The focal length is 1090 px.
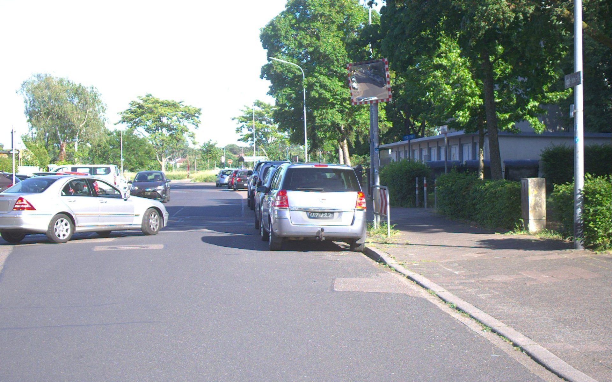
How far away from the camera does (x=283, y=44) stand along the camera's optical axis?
76.9 metres

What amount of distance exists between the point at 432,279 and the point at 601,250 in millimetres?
3251

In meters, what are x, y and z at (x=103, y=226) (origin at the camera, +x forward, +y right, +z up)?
(25.15, -4.61, -0.90)

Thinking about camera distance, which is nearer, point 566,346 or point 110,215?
point 566,346

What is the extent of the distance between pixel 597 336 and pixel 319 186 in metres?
10.3

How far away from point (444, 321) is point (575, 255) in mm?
6024

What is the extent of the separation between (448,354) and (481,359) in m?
0.25

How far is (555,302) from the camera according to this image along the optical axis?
433 inches

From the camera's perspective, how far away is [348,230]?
1954 centimetres

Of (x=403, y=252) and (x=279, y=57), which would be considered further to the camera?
(x=279, y=57)

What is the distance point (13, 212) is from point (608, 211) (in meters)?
11.9

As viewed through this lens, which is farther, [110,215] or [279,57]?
[279,57]

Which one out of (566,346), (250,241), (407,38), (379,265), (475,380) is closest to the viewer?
(475,380)

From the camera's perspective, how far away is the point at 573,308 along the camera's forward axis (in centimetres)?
1050

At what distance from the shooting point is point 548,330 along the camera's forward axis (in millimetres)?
9344

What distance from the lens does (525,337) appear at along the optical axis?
915 centimetres

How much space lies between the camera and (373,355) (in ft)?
26.8

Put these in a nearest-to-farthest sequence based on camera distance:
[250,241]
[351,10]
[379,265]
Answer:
[379,265] < [250,241] < [351,10]

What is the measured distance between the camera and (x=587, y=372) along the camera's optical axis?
301 inches

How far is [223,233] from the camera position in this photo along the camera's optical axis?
22.0 meters

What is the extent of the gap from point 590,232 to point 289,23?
60620 mm

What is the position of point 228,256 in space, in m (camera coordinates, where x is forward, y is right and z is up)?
(16.73, -1.16, -1.06)

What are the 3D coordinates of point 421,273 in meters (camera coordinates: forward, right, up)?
(14.50, 1.56, -1.14)
